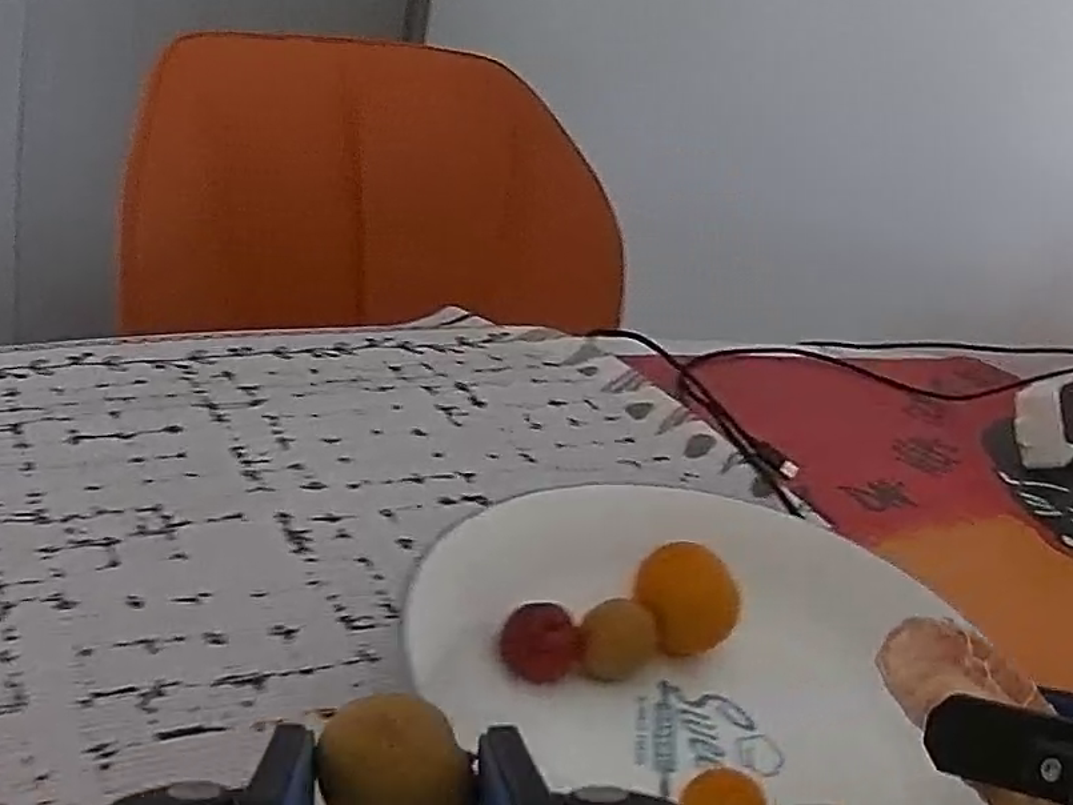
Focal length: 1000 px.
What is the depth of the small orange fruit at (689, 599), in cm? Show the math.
Actual size ~ 3.7 cm
Endpoints: (661, 547), (714, 645)
Size in pixels = sqrt((714 - 661)**2 + (645 - 547)**2) = 111 px
Depth = focal length * actual size / size in pixels = 1000 * 3.7 / 111 = 33.3 cm
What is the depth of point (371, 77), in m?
0.816
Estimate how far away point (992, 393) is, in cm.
70.3
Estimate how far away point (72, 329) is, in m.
1.687
